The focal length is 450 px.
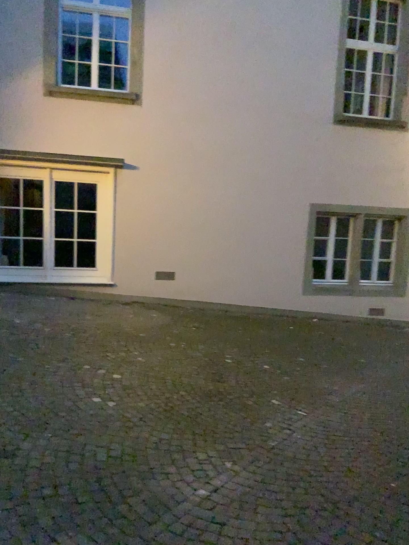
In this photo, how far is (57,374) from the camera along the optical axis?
3.90 meters

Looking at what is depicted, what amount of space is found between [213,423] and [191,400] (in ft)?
1.36

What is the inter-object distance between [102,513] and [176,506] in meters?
0.39

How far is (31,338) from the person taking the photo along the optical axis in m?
4.68

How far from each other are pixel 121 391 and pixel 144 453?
0.94m

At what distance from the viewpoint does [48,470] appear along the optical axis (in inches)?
101

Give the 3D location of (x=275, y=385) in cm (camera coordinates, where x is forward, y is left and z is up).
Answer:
(447, -70, -117)

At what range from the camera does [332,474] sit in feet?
9.27

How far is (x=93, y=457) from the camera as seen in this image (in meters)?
2.75

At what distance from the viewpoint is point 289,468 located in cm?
289

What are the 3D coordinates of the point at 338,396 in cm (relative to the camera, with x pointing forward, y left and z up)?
(432, -129, -124)

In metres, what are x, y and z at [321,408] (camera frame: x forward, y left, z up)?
(3.97, -1.03, -1.25)

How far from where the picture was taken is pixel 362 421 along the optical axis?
12.2 ft

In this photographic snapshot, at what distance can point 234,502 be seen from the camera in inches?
98.0

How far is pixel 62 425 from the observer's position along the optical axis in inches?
121
